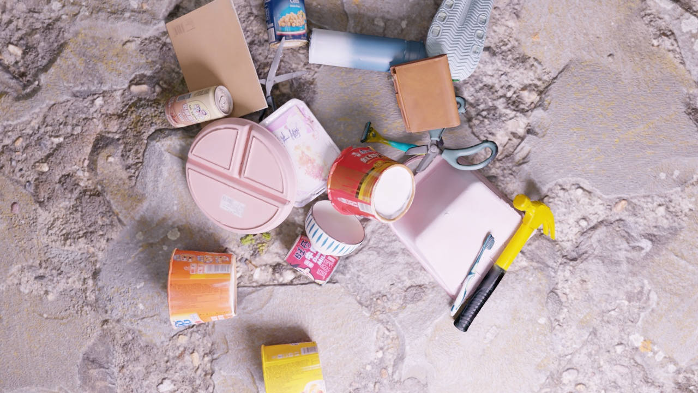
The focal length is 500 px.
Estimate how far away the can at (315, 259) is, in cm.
97.7
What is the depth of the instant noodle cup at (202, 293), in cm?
94.8
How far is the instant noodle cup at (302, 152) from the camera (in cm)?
95.5
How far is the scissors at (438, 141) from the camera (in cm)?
93.5
